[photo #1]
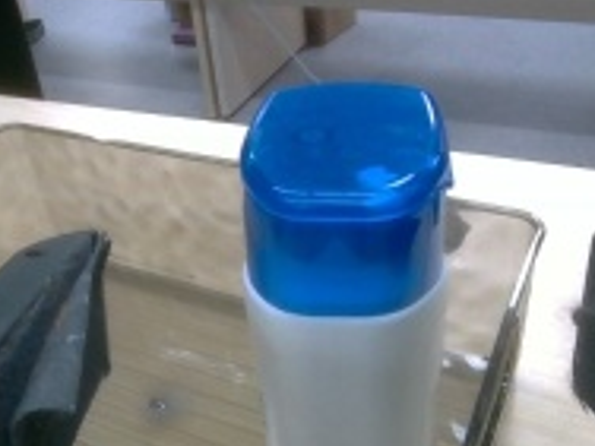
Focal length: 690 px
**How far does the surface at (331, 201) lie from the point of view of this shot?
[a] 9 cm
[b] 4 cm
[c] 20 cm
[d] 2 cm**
a

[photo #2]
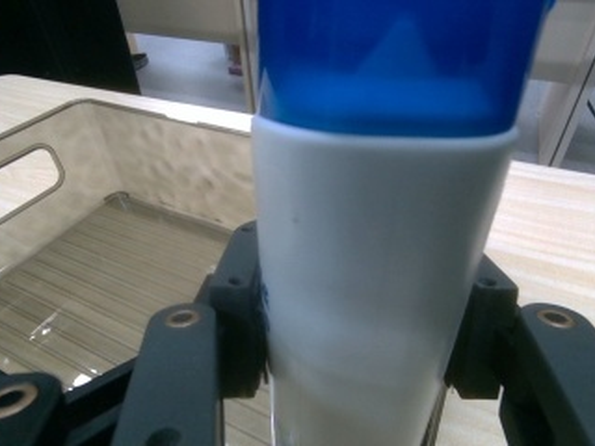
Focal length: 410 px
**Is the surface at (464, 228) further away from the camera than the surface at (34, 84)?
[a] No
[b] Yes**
a

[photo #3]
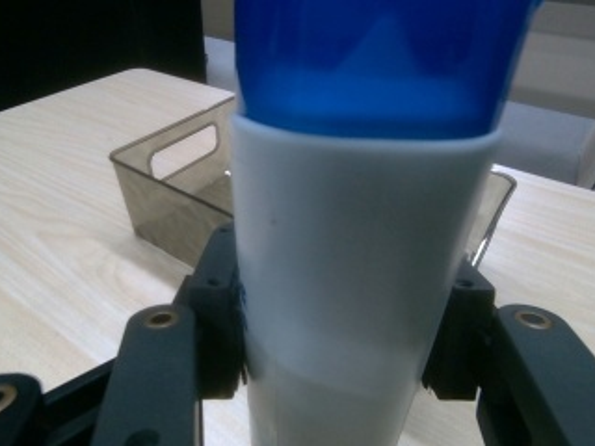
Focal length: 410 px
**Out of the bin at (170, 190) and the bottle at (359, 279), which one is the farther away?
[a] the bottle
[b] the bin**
b

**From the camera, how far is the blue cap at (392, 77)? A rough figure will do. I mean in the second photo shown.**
5 cm

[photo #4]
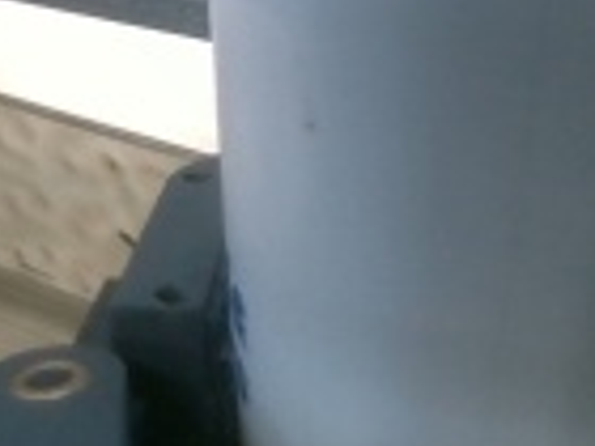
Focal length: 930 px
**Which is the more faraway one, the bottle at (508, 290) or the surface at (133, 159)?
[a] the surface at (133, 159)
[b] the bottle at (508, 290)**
a

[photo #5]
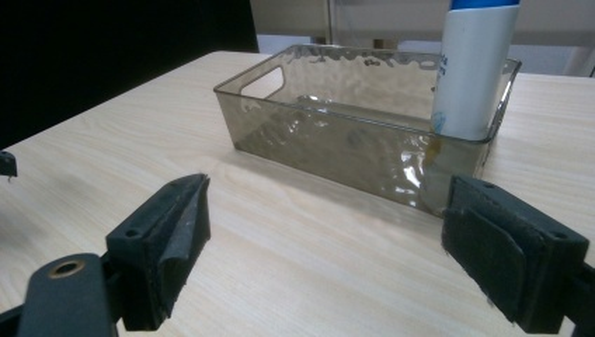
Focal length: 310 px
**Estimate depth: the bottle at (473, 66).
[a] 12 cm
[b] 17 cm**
b

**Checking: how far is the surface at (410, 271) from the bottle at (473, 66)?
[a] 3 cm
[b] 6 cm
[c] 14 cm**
c

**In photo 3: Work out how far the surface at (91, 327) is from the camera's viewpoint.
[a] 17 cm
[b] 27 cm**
b

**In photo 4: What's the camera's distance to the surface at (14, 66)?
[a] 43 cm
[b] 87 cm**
a

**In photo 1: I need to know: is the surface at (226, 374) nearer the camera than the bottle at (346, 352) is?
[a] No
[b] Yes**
a

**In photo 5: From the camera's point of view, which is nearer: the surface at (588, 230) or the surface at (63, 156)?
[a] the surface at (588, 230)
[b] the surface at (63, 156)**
a

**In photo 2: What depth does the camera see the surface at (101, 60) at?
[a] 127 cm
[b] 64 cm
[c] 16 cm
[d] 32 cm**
a

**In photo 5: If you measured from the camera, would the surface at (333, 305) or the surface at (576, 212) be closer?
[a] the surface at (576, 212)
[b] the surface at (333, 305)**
b

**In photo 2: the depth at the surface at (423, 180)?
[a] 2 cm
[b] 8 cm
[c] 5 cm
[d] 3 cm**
c

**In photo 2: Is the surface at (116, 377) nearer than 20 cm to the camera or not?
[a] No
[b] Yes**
b

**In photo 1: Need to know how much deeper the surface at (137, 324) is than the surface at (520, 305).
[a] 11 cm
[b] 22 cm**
a

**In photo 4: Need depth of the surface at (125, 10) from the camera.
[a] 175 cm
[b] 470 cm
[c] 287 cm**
a

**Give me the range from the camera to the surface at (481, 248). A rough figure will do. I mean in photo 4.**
6 cm

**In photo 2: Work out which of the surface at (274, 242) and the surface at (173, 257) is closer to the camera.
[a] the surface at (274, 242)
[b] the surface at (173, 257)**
a

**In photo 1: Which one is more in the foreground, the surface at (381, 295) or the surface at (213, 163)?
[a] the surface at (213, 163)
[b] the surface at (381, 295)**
b

